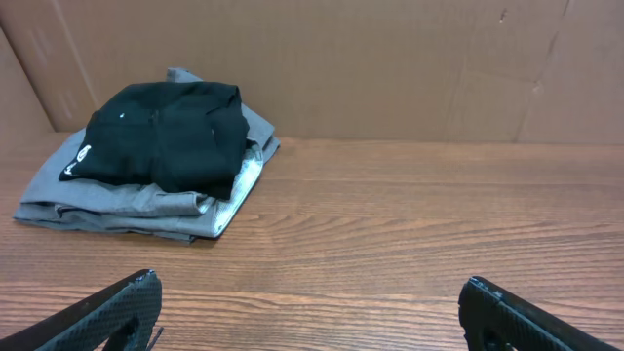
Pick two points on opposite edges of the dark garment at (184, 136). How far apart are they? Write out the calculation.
Actual size: about 20.3 cm
Edge pixels: (87, 126), (245, 143)
Apparent size = sqrt((245 - 87)^2 + (143 - 126)^2) = 159 px
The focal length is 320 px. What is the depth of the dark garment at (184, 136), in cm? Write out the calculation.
Distance = focal length * actual size / apparent size = 320 * 20.3 / 159 = 40.9 cm
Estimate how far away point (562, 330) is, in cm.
6.3
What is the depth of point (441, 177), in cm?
49.2
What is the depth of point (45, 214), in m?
0.365
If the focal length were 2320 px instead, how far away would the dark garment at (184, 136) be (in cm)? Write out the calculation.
Distance = focal length * actual size / apparent size = 2320 * 20.3 / 159 = 296.2 cm
